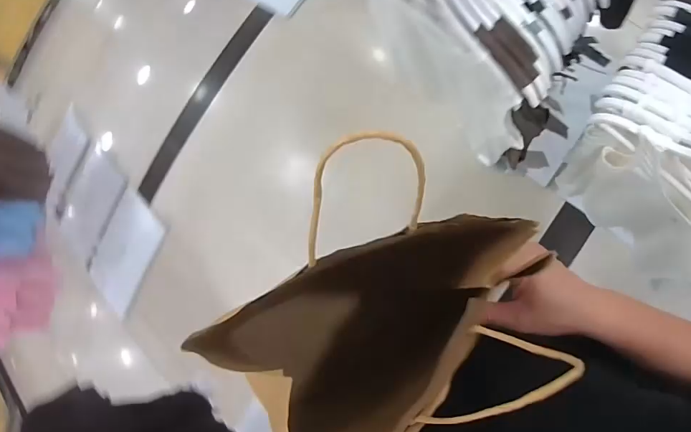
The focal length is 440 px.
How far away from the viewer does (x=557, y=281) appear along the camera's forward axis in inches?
13.75

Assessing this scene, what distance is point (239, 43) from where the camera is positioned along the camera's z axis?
2.159 meters

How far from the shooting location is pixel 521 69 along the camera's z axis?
0.504 metres

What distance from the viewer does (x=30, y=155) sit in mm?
1455

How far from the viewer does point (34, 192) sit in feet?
4.835

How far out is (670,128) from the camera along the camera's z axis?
395mm
